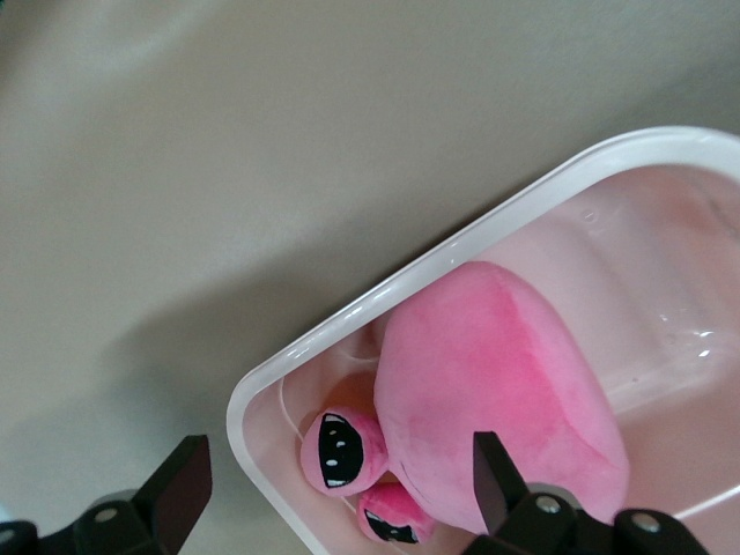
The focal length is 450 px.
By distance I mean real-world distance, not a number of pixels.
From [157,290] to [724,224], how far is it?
45.1 centimetres

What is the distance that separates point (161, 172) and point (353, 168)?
181 mm

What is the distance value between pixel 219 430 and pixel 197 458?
378mm

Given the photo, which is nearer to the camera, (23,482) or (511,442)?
(511,442)

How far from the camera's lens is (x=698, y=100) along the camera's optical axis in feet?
0.924

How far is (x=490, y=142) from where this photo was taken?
1.056 ft

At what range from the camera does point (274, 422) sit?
0.319m

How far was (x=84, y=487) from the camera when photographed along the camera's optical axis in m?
0.574

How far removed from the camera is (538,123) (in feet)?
1.016

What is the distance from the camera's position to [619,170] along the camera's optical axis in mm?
178

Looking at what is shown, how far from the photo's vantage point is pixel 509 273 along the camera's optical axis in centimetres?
26.5

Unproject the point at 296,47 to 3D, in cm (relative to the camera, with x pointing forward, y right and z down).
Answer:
(33.6, -5.8, -17.5)

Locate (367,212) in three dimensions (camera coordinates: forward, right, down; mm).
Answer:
(363, -5, -54)

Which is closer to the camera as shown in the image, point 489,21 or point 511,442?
point 511,442

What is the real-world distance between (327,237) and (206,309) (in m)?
0.152

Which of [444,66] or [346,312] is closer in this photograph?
[346,312]

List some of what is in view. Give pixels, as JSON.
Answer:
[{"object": "tub", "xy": [347, 335]}]

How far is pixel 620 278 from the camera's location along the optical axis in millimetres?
315
